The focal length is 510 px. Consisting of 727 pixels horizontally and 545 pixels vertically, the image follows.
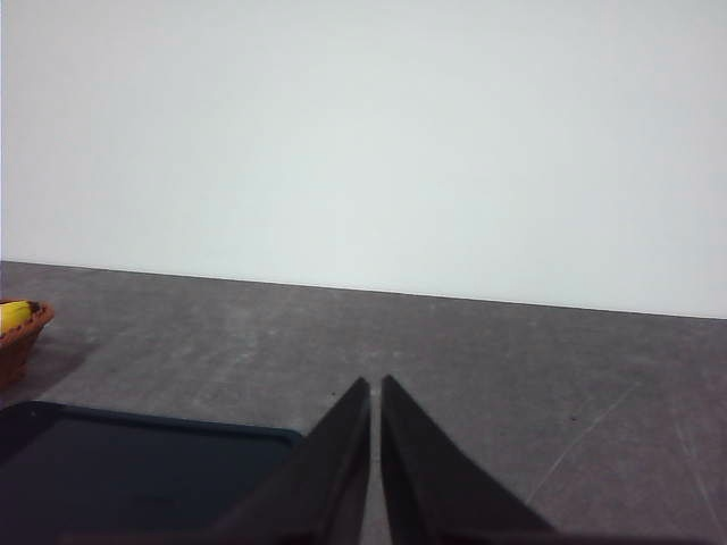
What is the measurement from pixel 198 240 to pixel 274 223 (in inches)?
4.79

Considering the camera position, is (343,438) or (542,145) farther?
(542,145)

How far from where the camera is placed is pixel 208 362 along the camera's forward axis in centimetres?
54.2

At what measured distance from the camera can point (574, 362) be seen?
1.892 ft

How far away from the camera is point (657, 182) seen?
666 millimetres

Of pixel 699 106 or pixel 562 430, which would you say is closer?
pixel 562 430

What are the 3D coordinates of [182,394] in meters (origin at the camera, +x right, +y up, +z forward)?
(-0.179, -0.116, 0.483)

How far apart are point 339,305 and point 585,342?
318 millimetres

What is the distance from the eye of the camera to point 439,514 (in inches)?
2.73

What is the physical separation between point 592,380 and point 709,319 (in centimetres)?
29.8

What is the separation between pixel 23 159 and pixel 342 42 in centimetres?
50.2

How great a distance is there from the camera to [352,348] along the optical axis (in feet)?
1.928

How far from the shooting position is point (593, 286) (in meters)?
0.719

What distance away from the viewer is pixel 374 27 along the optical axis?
25.45 inches

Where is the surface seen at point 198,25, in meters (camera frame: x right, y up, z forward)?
(-0.226, 0.320, 0.670)

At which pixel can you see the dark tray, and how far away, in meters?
(126,460), 0.392 meters

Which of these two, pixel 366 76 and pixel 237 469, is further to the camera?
pixel 366 76

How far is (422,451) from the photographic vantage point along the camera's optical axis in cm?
8.6
